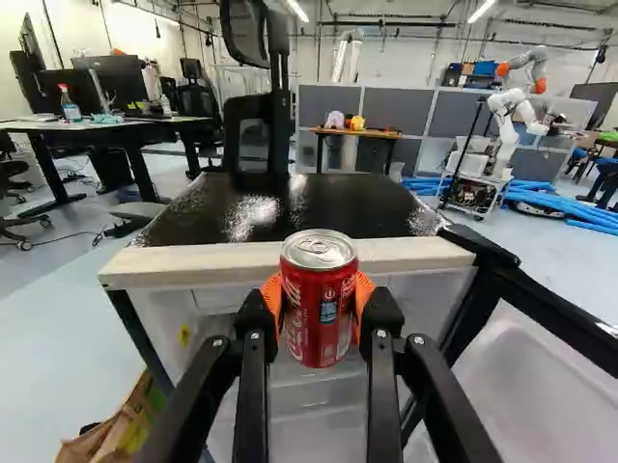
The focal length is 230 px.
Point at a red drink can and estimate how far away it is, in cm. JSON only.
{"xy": [319, 300], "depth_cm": 15.4}
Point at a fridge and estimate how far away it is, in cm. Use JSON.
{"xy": [290, 391], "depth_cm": 54.2}
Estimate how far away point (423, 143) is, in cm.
293.3
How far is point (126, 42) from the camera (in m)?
5.412
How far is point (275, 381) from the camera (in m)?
0.481
